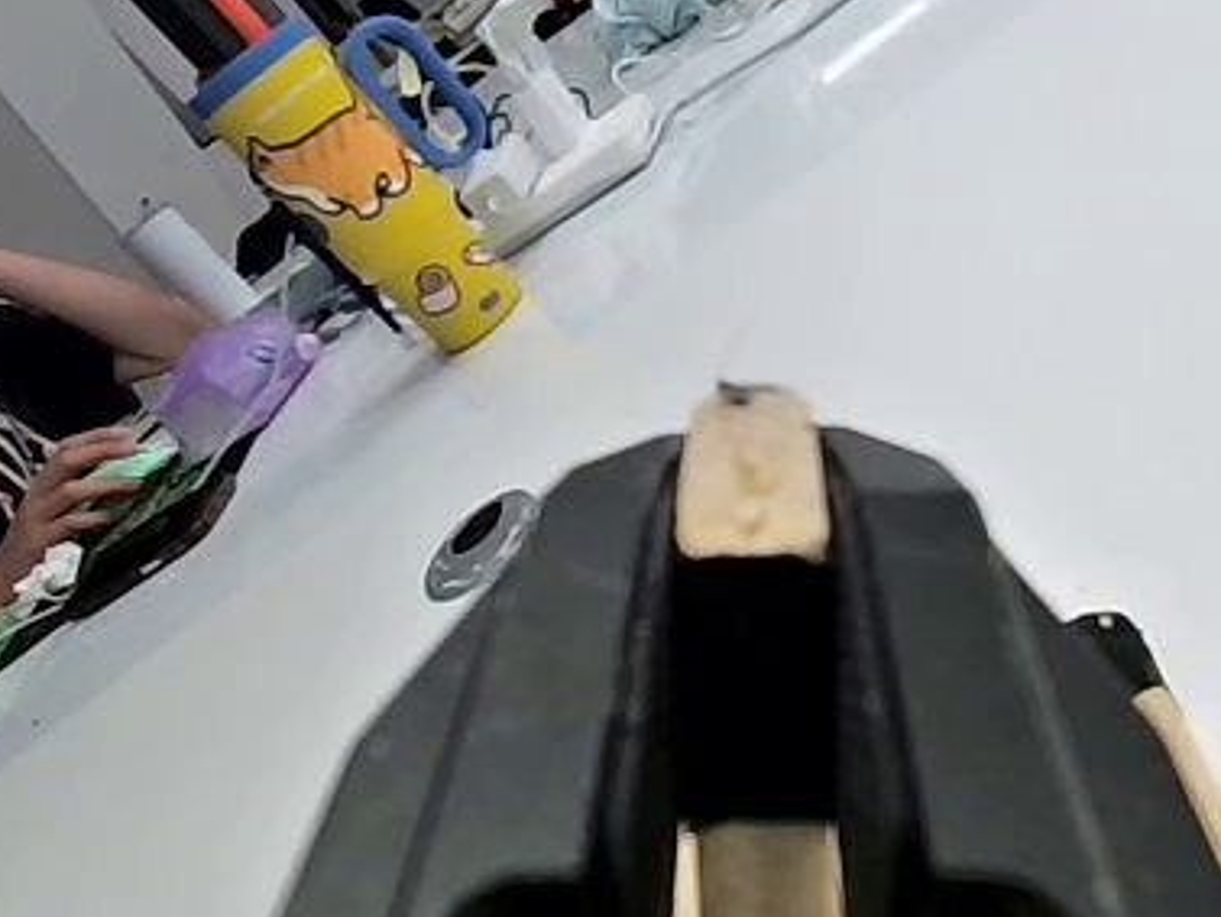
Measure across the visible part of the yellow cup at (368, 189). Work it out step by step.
Actual size ≈ 7.3 cm
Edges: (324, 229), (414, 150)
Size in the image = sqrt((414 - 324)^2 + (229 - 150)^2) = 120 px
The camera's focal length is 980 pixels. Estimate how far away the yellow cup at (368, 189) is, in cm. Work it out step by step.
Distance = focal length * actual size / size in the image = 980 * 7.3 / 120 = 59.6 cm
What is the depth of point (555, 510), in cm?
8.3
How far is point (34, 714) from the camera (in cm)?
62.2
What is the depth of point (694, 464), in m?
0.086
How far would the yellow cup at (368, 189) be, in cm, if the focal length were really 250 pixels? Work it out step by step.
Distance = focal length * actual size / size in the image = 250 * 7.3 / 120 = 15.2 cm
